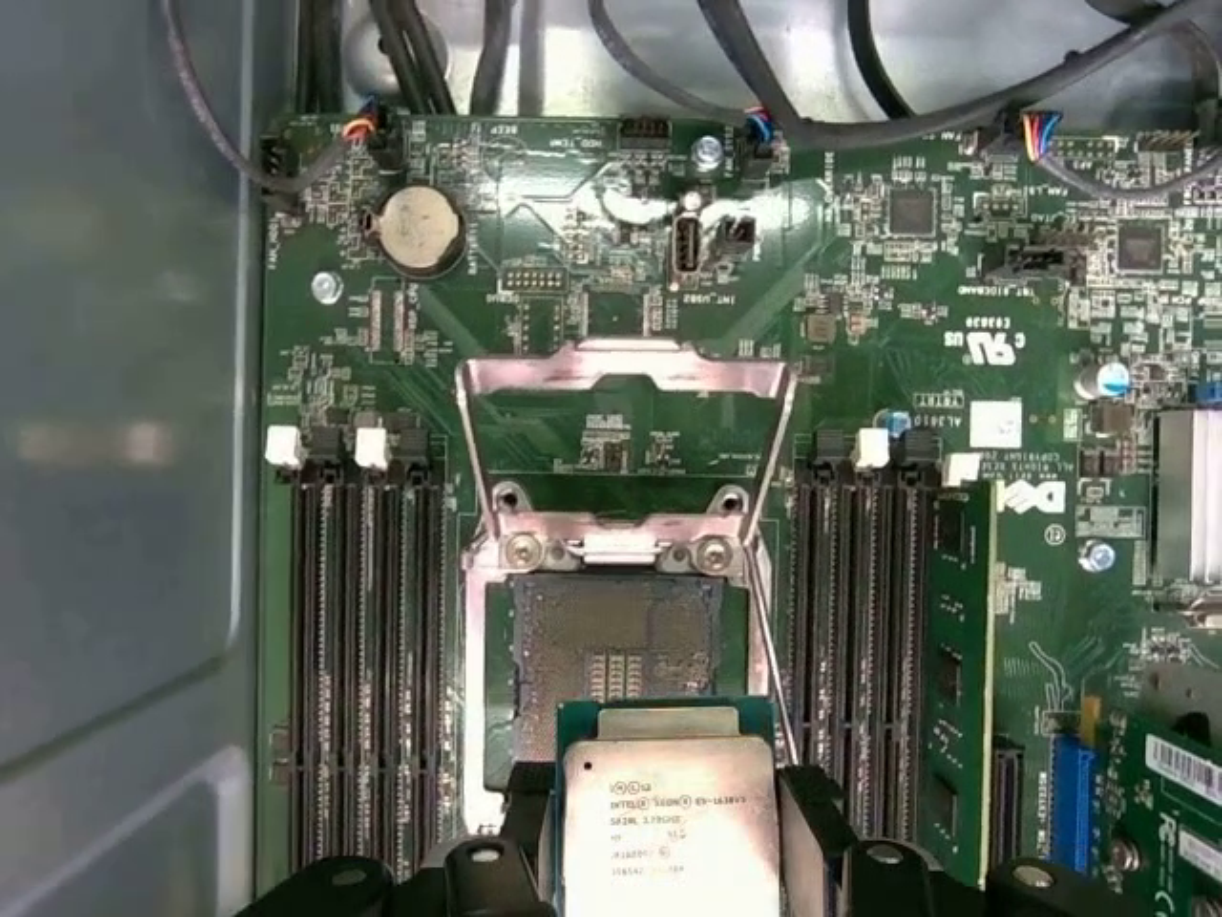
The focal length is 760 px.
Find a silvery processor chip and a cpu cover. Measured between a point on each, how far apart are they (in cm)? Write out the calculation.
Silvery processor chip: pixel (671, 843), depth ≈ 13.6 cm
Cpu cover: pixel (627, 358), depth ≈ 13.1 cm
Gap across the image ≈ 8.7 cm
Depth gap = 13.6 − 13.1 = 0.5 cm
Straight-line distance = √(gap across the image² + depth gap²) = √(8.7² + 0.5²) = 8.7 cm
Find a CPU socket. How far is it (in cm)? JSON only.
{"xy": [623, 642], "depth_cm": 18.6}
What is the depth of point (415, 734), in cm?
18.6
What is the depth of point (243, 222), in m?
0.183
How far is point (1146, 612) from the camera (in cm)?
18.9
